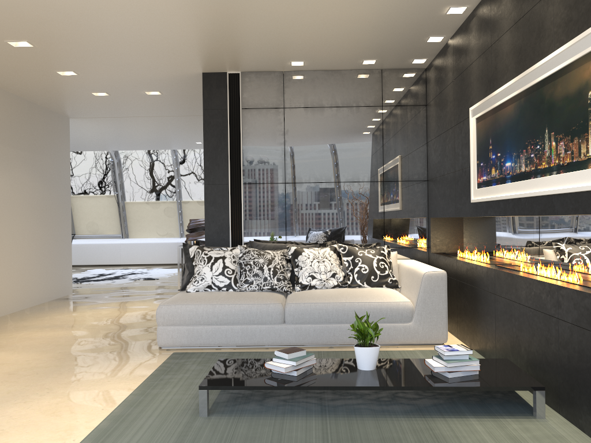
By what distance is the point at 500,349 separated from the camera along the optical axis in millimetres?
3830

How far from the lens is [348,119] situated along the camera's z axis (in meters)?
5.96

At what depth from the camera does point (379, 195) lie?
596 cm

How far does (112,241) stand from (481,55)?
1165 centimetres

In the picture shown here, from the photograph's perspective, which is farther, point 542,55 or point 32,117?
point 32,117

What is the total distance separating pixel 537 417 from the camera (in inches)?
114

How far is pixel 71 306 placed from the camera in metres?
7.20

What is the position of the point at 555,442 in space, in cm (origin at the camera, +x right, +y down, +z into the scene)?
(132, 112, 259)

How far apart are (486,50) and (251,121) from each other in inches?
111

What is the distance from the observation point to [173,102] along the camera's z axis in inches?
293

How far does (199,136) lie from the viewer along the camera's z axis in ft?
34.3

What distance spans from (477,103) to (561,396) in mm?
2318

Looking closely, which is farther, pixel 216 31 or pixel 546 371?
pixel 216 31

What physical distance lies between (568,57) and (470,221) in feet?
9.88

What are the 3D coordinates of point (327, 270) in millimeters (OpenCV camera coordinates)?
(325, 501, 5193)

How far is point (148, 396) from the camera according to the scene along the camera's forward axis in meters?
3.37

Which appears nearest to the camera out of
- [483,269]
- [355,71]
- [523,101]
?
[523,101]

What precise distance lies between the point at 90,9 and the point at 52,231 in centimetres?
459

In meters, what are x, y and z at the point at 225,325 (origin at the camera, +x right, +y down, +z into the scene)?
(-0.62, 0.93, 4.59)

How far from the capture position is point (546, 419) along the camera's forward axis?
2886 millimetres

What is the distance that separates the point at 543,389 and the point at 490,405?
1.15 ft

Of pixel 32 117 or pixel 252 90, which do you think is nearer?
pixel 252 90

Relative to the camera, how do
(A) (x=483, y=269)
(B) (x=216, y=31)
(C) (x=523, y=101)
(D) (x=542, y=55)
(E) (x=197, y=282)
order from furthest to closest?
(E) (x=197, y=282) → (B) (x=216, y=31) → (A) (x=483, y=269) → (C) (x=523, y=101) → (D) (x=542, y=55)
